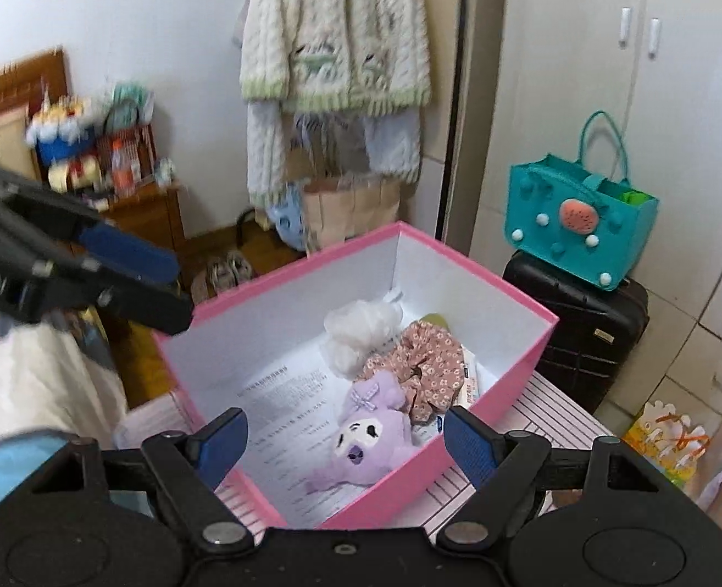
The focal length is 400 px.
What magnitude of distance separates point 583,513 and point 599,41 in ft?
3.376

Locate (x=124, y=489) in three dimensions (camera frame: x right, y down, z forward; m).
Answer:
(-0.055, 0.045, 0.075)

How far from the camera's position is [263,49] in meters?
0.878

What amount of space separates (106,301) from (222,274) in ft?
4.920

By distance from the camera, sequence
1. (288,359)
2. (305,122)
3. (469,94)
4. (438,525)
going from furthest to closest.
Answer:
(305,122) → (469,94) → (288,359) → (438,525)

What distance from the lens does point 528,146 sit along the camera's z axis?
3.140ft

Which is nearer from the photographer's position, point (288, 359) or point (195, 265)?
point (288, 359)

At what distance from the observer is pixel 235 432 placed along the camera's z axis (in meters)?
0.115

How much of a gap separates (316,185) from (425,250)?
3.331ft

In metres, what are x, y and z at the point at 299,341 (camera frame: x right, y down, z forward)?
(-0.065, 0.050, 0.427)

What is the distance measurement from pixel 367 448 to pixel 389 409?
0.039 m

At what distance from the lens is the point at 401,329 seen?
470 mm

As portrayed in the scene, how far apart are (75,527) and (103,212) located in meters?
1.293

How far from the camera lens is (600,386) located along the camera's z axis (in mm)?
831

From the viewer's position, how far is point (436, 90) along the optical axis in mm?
1189

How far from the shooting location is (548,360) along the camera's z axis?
0.903 m

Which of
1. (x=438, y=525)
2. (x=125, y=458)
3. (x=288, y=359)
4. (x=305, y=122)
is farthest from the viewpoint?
(x=305, y=122)

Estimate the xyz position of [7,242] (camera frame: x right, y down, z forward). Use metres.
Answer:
(-0.117, -0.020, 0.098)

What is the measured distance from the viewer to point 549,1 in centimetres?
71.8

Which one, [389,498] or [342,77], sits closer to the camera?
[389,498]

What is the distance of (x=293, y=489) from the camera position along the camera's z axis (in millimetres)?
310

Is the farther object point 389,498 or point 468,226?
point 468,226

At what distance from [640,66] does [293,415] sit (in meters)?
0.976
